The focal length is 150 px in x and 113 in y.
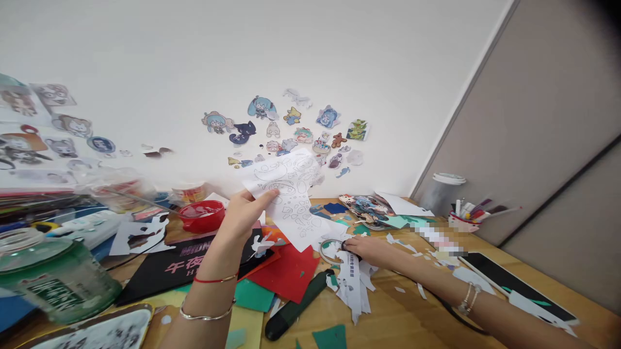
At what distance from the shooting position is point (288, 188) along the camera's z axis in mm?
281

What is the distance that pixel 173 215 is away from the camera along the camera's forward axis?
481 mm

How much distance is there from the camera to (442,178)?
0.592 m

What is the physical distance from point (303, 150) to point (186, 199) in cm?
48.1

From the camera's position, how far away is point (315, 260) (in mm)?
373

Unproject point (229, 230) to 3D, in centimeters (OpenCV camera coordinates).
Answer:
(-10.6, 9.8, 20.1)

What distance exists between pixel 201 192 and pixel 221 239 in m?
0.432

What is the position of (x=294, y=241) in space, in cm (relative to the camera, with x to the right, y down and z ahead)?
(-2.6, 14.6, 25.4)

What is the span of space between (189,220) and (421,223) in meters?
0.723

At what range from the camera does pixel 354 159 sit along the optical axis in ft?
2.104

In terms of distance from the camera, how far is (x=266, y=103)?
1.580 feet

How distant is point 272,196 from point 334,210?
16.72 inches

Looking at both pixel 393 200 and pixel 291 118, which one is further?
pixel 393 200

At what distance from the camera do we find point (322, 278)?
32.1cm

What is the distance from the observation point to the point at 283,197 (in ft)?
0.895

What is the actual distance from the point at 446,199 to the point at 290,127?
707mm

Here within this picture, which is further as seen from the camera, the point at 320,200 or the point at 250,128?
the point at 320,200

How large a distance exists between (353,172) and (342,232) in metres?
0.333

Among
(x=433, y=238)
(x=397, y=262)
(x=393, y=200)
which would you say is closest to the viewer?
(x=397, y=262)

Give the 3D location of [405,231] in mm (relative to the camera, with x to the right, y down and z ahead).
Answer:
(324, 259, 522)

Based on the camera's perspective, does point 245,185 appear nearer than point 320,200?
Yes

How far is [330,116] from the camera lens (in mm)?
535

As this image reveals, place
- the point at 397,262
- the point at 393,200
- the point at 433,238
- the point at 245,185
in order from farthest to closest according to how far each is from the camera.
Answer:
the point at 393,200 → the point at 433,238 → the point at 397,262 → the point at 245,185
